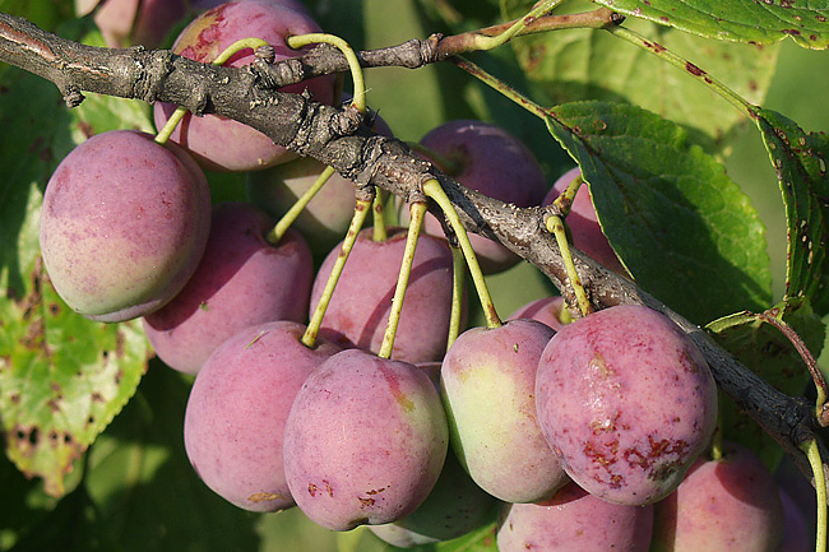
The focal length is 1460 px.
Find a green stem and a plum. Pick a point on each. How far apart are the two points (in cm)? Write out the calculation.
Green stem: pixel (820, 516), depth ~ 24.1 cm
Plum: pixel (625, 404), depth ~ 22.3 cm
Offset in the image plane ~ 4.0 cm
Depth offset = 24.1 - 22.3 = 1.8 cm
Total distance = sqrt(offset in the image plane**2 + depth offset**2) = sqrt(4.0**2 + 1.8**2) = 4.4 cm
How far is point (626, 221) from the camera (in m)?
0.27
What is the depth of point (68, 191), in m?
0.26
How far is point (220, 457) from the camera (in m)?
0.26
